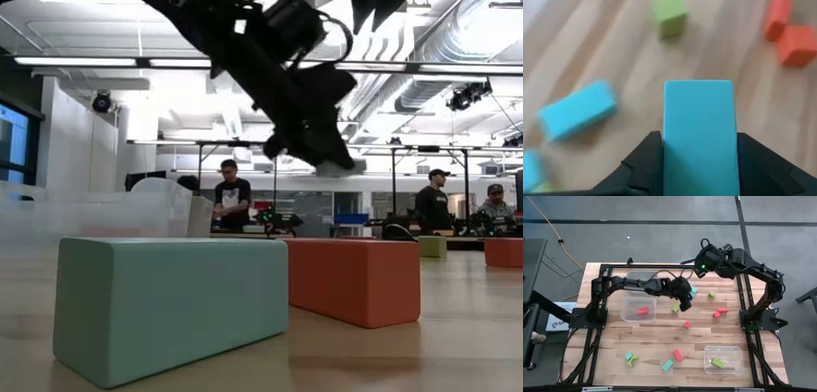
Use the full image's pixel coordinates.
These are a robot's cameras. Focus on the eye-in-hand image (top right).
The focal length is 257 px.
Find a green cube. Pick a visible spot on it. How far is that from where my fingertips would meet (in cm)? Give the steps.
Where the fingertips would meet: pixel (707, 147), depth ≈ 11.0 cm
Green cube: pixel (668, 16), depth ≈ 24.8 cm
Forward = object depth - fingertip depth = 24.8 - 11.0 = 13.8 cm
Right of the fingertips ≈ -2.4 cm
Down from the fingertips ≈ -10.3 cm
Distance = √(forward² + right² + down²) = √(13.8² + (-2.4)² + (-10.3)²) = 17.4 cm
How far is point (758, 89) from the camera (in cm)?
26.0
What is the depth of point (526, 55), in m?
0.249
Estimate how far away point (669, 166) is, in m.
0.092
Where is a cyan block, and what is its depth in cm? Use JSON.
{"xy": [698, 155], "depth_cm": 9.3}
